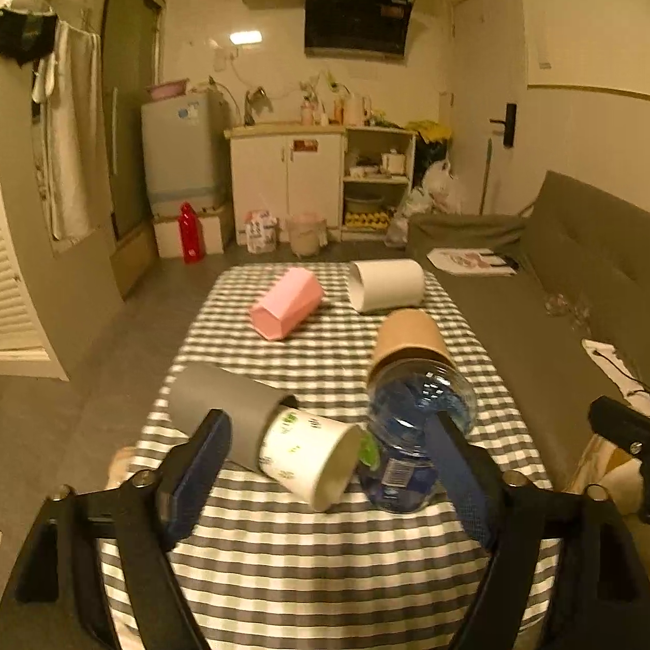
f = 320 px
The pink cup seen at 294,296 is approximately 57 millimeters in width.
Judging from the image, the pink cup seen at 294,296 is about 106 millimeters long.
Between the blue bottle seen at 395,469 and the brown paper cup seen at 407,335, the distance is 128 millimeters.
